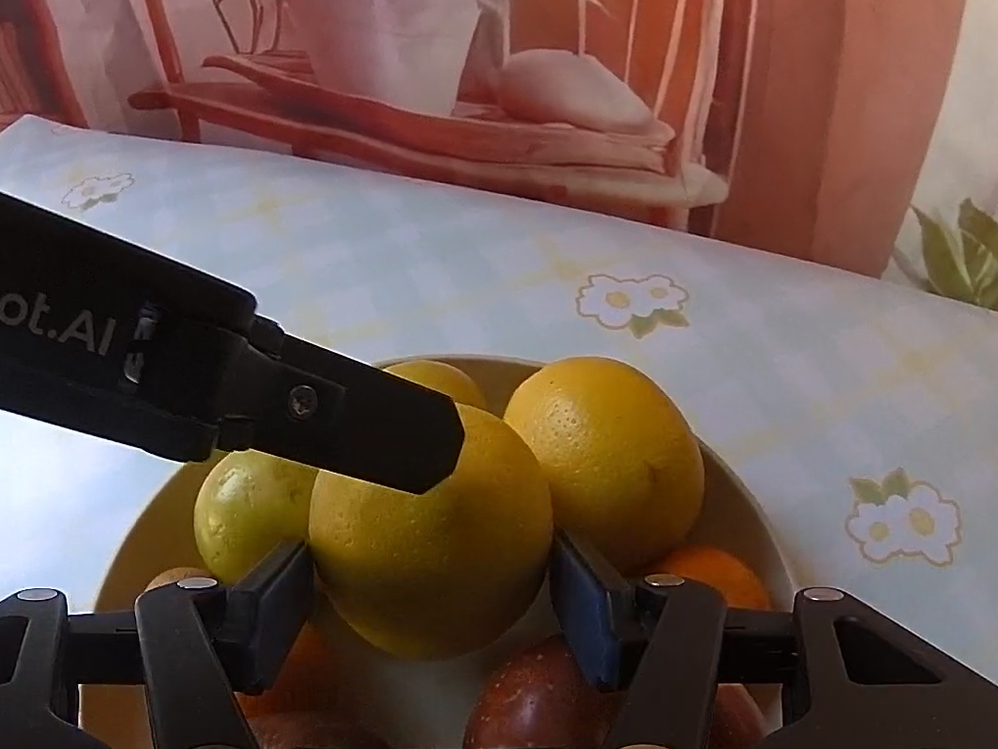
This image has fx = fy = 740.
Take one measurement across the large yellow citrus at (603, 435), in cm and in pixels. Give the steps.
Real size ≈ 5.6 cm
Edge pixels: (565, 360), (663, 554)
Apparent size = √((663 - 565)² + (554 - 360)²) = 217 px
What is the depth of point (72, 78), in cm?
53.9
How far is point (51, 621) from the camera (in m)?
0.077
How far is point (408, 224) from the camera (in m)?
0.331
